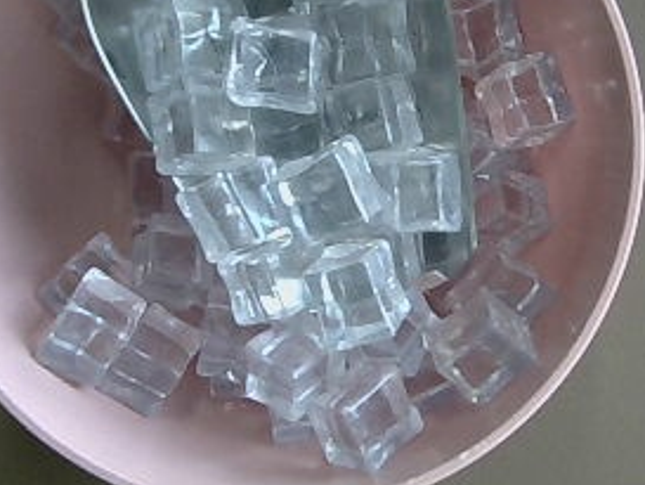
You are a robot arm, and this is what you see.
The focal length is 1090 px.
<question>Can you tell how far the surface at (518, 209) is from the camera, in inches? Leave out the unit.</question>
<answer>13.5</answer>
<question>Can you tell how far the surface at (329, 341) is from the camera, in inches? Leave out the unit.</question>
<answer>11.9</answer>
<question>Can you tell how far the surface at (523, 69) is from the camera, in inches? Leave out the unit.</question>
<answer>13.1</answer>
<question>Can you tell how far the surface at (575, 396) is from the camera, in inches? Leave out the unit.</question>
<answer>15.1</answer>
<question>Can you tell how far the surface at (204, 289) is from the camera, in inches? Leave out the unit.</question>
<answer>13.2</answer>
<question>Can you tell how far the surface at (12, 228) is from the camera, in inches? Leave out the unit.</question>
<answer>13.3</answer>
